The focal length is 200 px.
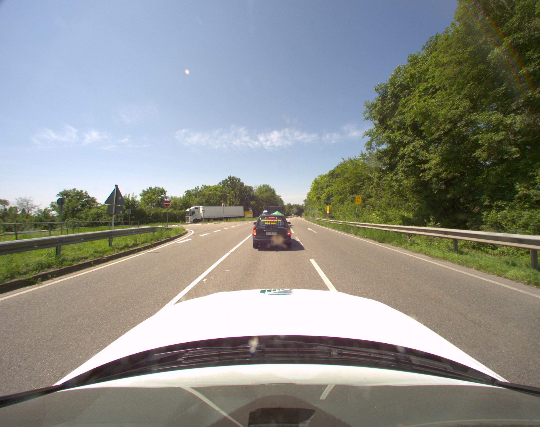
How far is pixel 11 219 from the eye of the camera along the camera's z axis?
50297mm

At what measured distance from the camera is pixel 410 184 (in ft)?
46.8

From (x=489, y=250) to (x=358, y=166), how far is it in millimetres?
17903

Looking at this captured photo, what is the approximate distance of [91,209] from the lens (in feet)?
152

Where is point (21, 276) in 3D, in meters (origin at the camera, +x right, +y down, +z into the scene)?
(-5.69, 1.43, 4.56)

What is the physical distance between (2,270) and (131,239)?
17.6 ft

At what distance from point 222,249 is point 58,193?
62.3 meters

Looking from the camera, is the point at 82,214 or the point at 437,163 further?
the point at 82,214

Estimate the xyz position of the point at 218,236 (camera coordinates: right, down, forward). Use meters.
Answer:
(-3.55, 1.55, 13.05)

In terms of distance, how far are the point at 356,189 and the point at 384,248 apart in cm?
1704

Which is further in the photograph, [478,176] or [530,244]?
[478,176]

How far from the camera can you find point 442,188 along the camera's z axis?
11.8 meters

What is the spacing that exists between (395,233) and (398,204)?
779 centimetres

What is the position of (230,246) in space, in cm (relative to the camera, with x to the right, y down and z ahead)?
(-190, 151, 897)

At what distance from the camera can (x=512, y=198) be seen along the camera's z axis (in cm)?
705

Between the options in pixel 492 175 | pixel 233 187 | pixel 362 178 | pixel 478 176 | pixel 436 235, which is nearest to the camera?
pixel 436 235

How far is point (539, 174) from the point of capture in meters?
6.06

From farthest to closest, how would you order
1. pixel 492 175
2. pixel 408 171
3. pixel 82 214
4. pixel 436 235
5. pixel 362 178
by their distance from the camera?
pixel 82 214 > pixel 362 178 > pixel 408 171 > pixel 492 175 > pixel 436 235

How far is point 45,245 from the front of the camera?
5.52 metres

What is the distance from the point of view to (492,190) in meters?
8.43

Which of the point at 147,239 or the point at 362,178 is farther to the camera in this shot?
the point at 362,178

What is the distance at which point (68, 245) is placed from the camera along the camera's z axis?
22.6ft

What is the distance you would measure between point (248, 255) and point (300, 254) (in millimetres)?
1848
